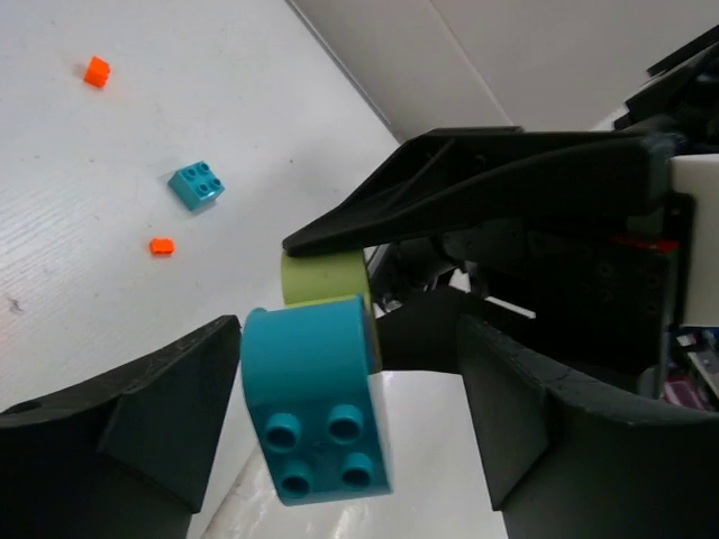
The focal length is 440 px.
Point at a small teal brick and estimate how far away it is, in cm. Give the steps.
Pixel: (196, 185)
Endpoints: (182, 168), (210, 202)
Apparent size = √((210 − 182)² + (202 − 168)²) = 44 px
Actual size ≈ 3.5 cm
Distance = focal length × actual size / apparent size = 440 × 3.5 / 44 = 35.0 cm
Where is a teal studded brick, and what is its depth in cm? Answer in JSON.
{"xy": [318, 404], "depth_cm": 11.1}
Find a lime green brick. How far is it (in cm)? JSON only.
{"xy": [321, 279], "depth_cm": 16.1}
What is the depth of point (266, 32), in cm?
57.4
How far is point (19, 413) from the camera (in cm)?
7.0
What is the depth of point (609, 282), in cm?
14.9
